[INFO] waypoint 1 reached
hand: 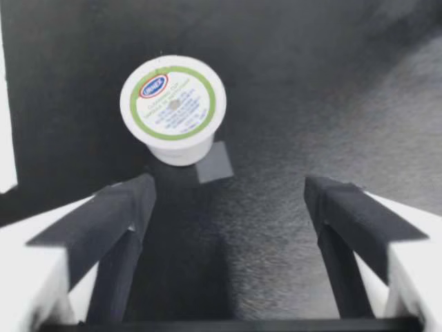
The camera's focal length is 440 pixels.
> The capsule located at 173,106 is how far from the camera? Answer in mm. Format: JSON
{"result_mm": 200}
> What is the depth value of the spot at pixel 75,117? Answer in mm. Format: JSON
{"result_mm": 244}
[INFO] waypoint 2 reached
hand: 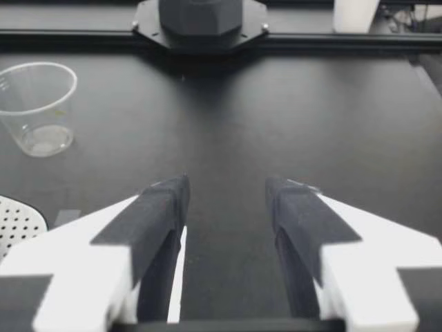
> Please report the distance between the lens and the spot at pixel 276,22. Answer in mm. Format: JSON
{"result_mm": 701}
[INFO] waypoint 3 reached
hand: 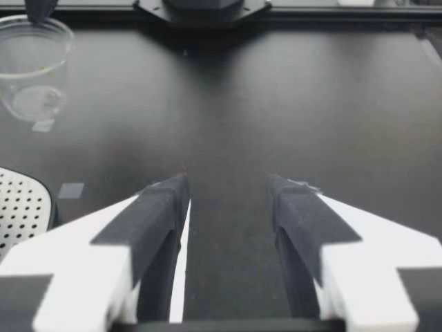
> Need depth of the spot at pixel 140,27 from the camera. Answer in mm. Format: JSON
{"result_mm": 622}
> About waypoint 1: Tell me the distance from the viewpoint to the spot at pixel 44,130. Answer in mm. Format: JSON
{"result_mm": 241}
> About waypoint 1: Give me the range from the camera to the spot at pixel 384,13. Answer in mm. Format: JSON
{"result_mm": 279}
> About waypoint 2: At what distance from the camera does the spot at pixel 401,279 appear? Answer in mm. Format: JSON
{"result_mm": 60}
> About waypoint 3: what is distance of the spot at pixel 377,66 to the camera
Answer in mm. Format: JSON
{"result_mm": 554}
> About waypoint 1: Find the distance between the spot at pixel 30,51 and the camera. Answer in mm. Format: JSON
{"result_mm": 258}
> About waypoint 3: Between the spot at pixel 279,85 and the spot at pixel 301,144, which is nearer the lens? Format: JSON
{"result": "spot at pixel 301,144"}
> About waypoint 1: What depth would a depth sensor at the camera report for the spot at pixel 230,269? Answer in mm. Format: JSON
{"result_mm": 219}
